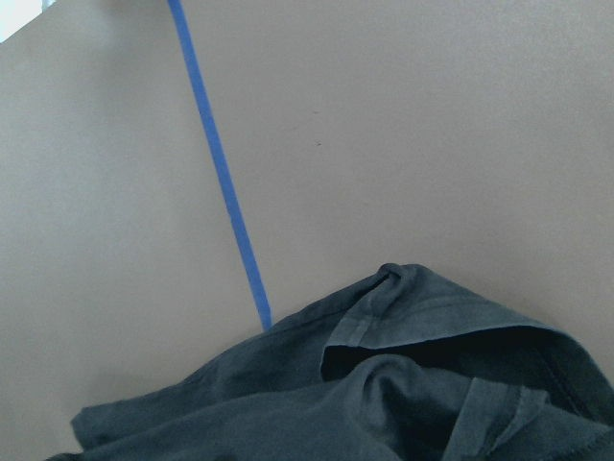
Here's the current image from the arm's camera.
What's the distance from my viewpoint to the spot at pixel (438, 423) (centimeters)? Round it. 21
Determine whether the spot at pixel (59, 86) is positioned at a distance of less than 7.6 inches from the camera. no
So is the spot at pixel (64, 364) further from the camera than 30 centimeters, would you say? yes
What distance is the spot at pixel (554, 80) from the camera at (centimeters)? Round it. 24
